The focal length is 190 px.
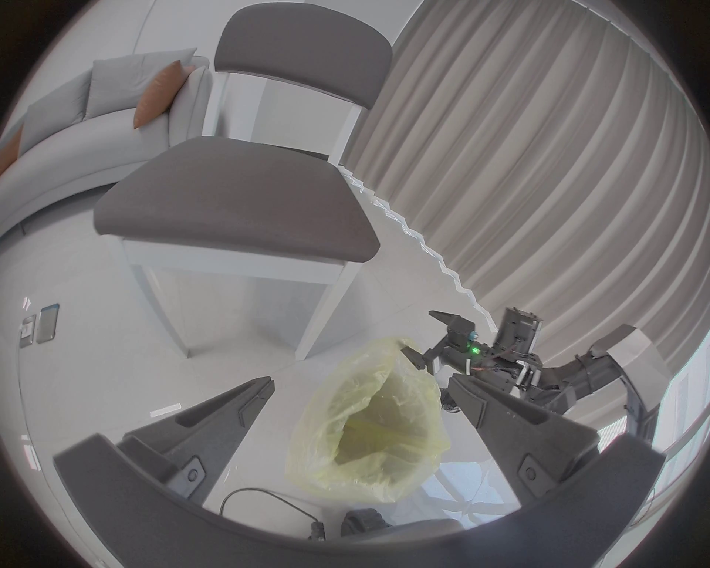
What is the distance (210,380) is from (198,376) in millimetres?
35

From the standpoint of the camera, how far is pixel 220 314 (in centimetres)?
51.6

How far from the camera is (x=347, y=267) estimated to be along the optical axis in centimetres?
28.0

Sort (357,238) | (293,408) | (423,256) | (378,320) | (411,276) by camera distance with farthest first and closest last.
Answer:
(423,256) → (411,276) → (378,320) → (293,408) → (357,238)

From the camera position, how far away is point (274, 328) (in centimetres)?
57.2

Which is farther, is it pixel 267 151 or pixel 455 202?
pixel 455 202

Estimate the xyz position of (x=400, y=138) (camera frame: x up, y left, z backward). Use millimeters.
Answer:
(1263, -382, -1382)

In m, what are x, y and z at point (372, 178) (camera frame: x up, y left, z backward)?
(1.008, -0.162, -1.685)

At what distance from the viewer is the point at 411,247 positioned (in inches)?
53.81

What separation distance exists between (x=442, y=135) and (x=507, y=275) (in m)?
1.12

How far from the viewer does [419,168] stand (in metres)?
1.34

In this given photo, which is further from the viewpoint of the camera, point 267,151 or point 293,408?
point 293,408

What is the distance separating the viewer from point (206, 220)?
162 millimetres

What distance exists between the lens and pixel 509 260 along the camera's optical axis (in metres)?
1.05

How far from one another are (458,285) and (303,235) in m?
1.37

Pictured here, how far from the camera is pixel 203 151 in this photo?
24.3 cm

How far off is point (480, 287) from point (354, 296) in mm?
994

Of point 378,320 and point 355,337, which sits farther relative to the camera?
point 378,320

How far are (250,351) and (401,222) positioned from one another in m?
1.50

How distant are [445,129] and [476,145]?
27.5cm

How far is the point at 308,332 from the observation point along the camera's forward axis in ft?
1.39

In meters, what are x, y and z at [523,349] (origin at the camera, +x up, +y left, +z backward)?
(-0.087, -0.224, -0.198)

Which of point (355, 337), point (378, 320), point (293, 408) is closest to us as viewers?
point (293, 408)
